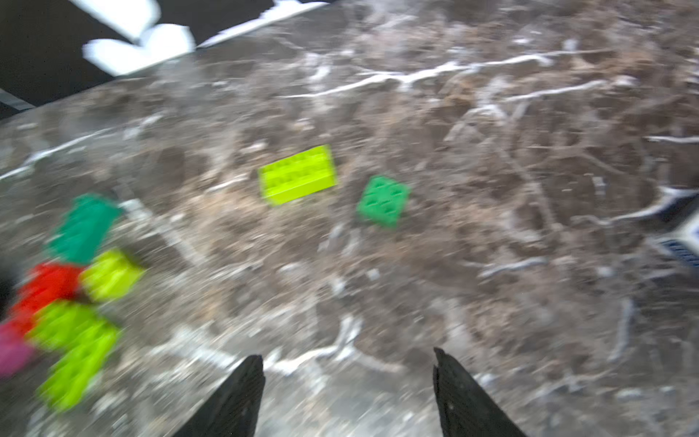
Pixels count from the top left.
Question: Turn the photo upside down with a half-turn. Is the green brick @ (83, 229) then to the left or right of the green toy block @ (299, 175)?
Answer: right

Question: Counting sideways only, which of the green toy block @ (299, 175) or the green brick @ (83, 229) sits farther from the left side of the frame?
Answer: the green toy block

